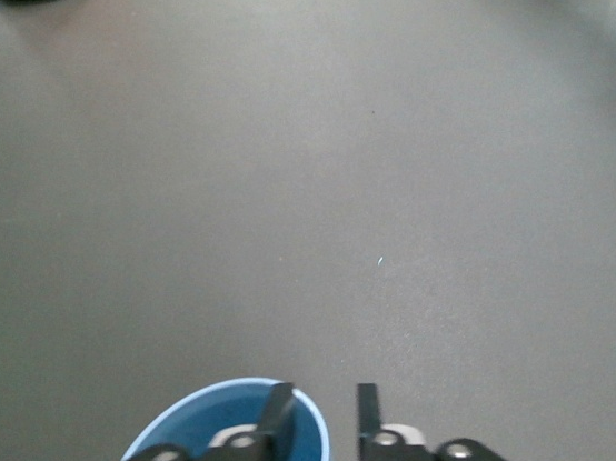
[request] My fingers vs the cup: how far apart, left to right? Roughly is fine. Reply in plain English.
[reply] Best guess: 31 millimetres to the left.
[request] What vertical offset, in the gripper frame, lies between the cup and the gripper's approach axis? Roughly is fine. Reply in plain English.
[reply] 9 millimetres up in the tool frame.
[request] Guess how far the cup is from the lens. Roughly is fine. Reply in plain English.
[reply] Estimated at 165 millimetres.
